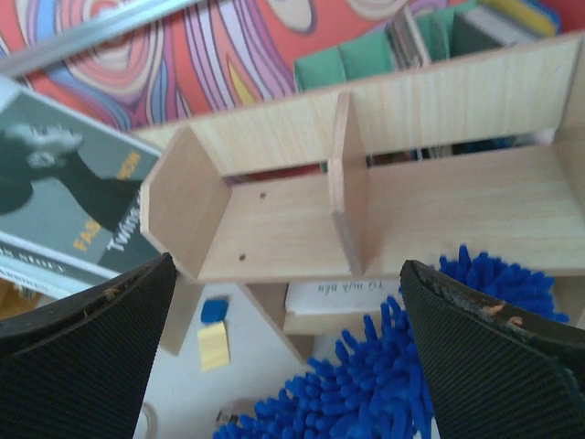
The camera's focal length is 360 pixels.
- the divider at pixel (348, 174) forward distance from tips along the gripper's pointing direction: 14 centimeters
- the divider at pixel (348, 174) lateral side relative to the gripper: Right
